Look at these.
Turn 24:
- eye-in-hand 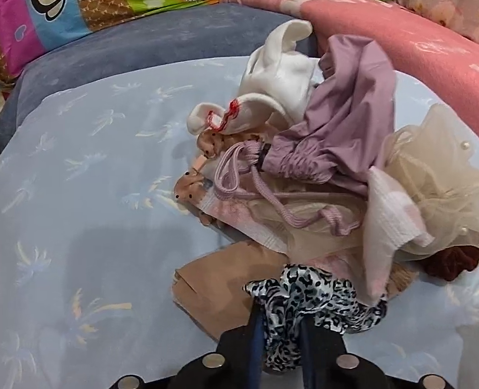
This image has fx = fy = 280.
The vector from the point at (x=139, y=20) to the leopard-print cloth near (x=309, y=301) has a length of 89.9 cm.
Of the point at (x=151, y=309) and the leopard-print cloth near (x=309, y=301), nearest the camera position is the leopard-print cloth near (x=309, y=301).
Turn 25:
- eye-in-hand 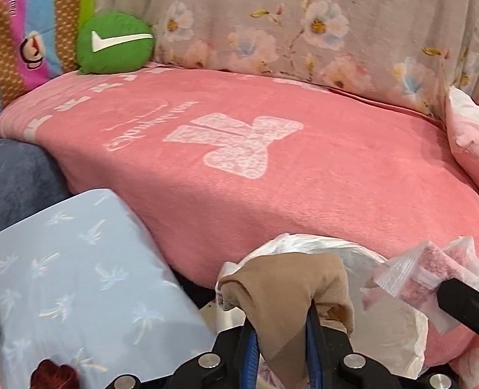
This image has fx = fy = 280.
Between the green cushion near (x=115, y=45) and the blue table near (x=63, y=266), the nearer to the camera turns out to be the blue table.
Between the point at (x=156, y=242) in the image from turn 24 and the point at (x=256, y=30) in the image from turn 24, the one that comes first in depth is the point at (x=156, y=242) in the image from turn 24.
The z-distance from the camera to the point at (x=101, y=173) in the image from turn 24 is 23.3 cm.
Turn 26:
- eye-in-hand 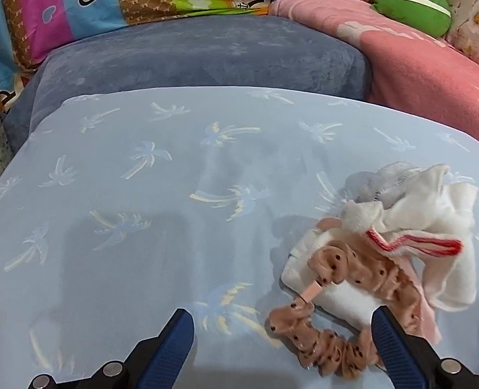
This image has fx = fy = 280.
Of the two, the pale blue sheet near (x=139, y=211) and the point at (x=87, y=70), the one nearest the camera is the pale blue sheet near (x=139, y=211).
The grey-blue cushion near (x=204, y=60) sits 44.4 cm from the camera.
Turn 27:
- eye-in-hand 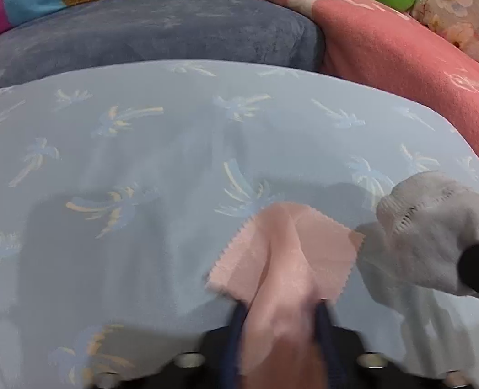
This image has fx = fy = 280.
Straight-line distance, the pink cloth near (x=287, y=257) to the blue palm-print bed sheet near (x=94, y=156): 14.3 cm.
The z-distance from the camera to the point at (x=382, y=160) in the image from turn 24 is 12.5 cm.
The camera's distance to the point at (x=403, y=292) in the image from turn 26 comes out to 11.7 cm.
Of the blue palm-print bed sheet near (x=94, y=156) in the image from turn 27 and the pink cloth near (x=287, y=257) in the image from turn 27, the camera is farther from the blue palm-print bed sheet.
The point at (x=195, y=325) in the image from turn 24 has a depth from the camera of 14.3 cm.
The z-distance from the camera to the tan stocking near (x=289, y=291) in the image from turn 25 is 10.0 cm.
